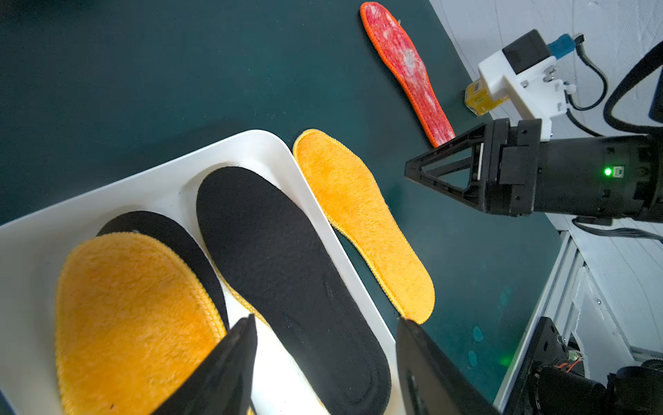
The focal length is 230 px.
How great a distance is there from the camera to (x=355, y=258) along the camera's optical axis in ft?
0.79

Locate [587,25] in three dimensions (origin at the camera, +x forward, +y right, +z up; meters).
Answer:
(0.318, 0.356, 0.227)

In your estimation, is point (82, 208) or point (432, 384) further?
point (82, 208)

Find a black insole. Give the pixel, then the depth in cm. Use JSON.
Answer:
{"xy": [168, 227], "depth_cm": 15.9}

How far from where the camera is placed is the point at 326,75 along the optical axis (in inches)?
10.80

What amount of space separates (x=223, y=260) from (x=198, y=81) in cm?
15.2

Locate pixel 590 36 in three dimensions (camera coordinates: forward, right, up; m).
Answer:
(0.321, 0.364, 0.215)

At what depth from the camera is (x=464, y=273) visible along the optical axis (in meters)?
0.31

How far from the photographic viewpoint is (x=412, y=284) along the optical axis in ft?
0.87

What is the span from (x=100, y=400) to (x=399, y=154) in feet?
1.05

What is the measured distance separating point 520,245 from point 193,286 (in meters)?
0.47

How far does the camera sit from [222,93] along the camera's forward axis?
21.5 centimetres

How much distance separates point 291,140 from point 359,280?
14.3 cm

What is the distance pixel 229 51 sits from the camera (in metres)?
0.23

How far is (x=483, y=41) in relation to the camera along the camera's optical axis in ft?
1.30

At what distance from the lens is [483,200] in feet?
0.61

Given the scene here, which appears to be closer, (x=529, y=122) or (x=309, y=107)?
(x=529, y=122)
